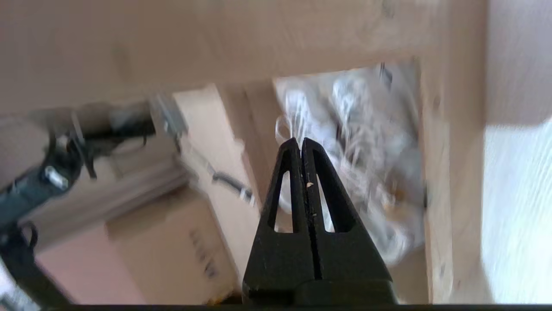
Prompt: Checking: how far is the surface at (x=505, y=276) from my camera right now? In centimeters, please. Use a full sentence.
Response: Along the camera's viewing axis, the surface at (x=505, y=276) is 33.4 cm out.

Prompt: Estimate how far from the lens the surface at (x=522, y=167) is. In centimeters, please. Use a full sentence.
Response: The camera is separated from the surface at (x=522, y=167) by 27.2 cm.

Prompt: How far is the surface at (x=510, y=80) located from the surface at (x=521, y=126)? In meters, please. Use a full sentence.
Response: The direct distance between the surface at (x=510, y=80) and the surface at (x=521, y=126) works out to 0.046 m.

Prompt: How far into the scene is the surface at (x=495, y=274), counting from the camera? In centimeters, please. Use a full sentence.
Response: The surface at (x=495, y=274) lies at roughly 34.3 cm from the camera.

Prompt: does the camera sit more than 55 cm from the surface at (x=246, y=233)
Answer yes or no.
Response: yes

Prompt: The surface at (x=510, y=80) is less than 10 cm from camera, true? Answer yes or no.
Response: no

